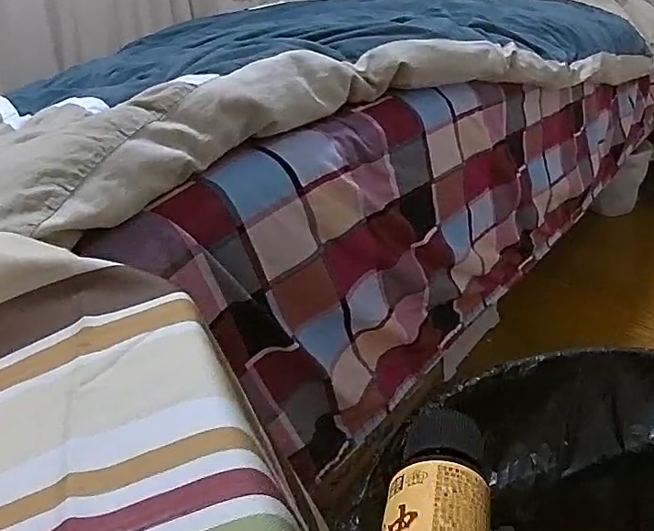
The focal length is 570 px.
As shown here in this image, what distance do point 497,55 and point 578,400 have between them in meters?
0.53

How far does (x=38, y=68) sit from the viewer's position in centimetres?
177.5

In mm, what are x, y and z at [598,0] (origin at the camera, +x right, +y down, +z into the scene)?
(647, -743, 1246)

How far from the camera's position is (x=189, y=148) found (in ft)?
1.42

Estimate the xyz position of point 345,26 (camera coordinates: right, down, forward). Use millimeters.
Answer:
(10, -287, 628)

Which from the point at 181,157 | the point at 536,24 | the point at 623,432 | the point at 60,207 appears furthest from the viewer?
the point at 536,24

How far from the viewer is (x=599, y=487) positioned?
26.6cm

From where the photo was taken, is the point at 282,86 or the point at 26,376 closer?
the point at 26,376

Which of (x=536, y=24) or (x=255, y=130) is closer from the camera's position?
(x=255, y=130)

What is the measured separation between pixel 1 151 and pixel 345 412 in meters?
0.45

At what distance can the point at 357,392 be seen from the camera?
0.60 metres

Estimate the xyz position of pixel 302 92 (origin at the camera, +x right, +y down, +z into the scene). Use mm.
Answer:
(-27, -160, 501)

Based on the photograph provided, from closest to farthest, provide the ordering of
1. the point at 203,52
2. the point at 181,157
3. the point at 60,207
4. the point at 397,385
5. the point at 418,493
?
the point at 418,493 < the point at 60,207 < the point at 181,157 < the point at 203,52 < the point at 397,385

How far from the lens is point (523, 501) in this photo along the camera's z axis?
10.64 inches

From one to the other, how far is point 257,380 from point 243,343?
4.0 cm

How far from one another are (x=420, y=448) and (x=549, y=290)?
1.25 m

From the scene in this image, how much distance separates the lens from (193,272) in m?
0.43

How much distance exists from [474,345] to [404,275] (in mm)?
557

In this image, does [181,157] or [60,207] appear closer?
[60,207]

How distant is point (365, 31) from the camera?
599mm

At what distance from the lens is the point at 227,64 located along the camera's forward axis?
1.553 feet

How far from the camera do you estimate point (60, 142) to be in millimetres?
395

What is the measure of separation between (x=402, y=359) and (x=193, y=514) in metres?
0.53
